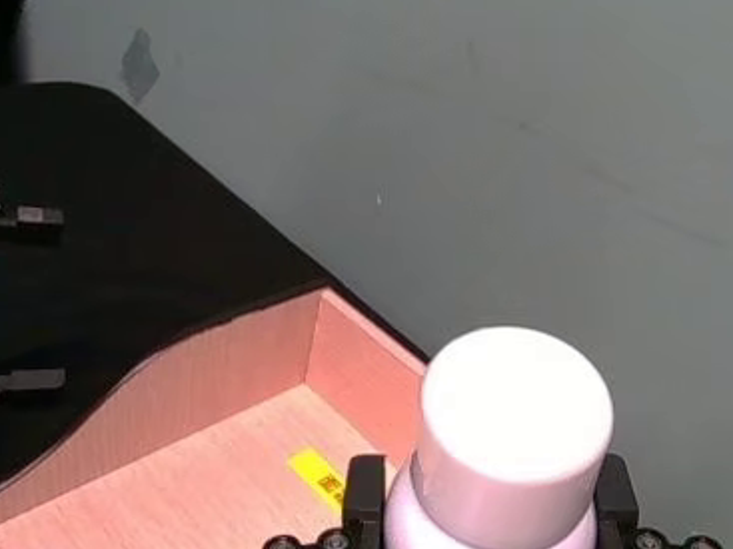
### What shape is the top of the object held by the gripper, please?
The top of the held object is round.

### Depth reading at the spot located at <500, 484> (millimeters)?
124 millimetres

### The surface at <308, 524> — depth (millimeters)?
316 millimetres

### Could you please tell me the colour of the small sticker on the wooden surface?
The sticker is yellow.

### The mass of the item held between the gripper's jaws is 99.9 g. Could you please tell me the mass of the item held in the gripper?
99.9 g

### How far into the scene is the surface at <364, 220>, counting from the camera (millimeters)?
581 millimetres

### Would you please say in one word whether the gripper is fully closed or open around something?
Open

